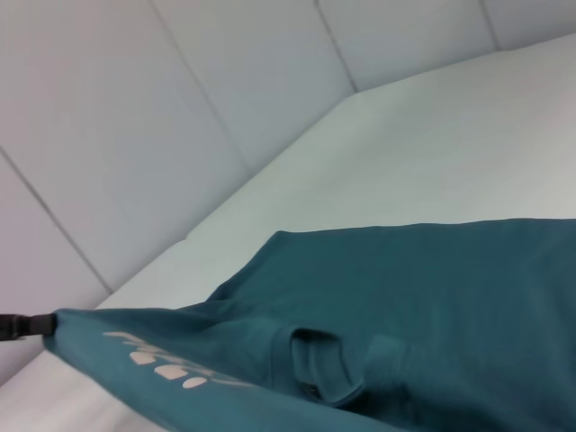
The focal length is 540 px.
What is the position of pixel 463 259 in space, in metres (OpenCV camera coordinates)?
(0.164, 0.040, 0.527)

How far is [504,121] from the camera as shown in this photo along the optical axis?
767 mm

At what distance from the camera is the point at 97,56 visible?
0.956 meters

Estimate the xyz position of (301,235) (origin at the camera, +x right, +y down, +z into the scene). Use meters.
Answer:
(0.012, 0.023, 0.750)

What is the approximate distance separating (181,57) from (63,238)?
16.10 inches

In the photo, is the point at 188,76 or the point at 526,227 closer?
the point at 526,227

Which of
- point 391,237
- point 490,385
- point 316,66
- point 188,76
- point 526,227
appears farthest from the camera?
point 316,66

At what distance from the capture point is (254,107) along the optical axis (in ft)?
3.848

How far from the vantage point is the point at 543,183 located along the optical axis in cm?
58.5

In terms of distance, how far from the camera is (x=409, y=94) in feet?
3.626

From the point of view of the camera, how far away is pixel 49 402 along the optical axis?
72.1cm

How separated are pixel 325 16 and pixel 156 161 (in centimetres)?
54.6

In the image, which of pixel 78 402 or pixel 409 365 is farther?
pixel 78 402

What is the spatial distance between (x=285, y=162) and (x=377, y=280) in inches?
23.66

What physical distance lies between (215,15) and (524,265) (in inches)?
33.45

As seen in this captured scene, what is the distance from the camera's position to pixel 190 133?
1.077m

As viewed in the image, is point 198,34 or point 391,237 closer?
point 391,237

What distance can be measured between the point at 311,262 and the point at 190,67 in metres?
0.580

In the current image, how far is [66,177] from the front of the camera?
92.9 cm

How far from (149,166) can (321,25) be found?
548 mm

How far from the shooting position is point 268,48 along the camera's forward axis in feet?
3.905

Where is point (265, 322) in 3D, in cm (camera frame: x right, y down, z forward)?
(-2.8, 10.8, 56.3)

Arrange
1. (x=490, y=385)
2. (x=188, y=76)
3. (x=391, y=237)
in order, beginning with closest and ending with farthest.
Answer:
(x=490, y=385), (x=391, y=237), (x=188, y=76)
